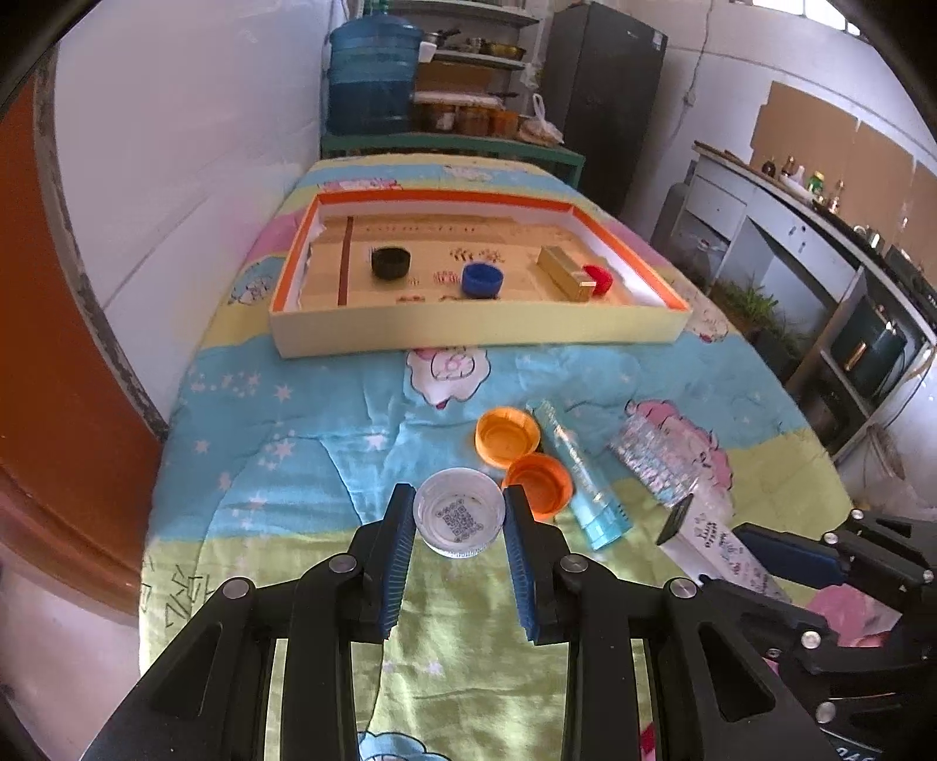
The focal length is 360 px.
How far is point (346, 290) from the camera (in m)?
0.24
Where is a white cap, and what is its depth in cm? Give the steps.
Location: (457, 506)
Edge pixels: (426, 543), (491, 478)
Apparent span = √((491 − 426)² + (543 − 478)²) = 92 px
Physical span ≈ 3.2 cm
Depth = focal length × physical span ÷ apparent span = 360 × 3.2 ÷ 92 = 12.5 cm
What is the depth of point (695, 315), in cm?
31.2
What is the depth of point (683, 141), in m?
1.46
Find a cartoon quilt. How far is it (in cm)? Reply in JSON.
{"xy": [281, 455], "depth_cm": 15.6}
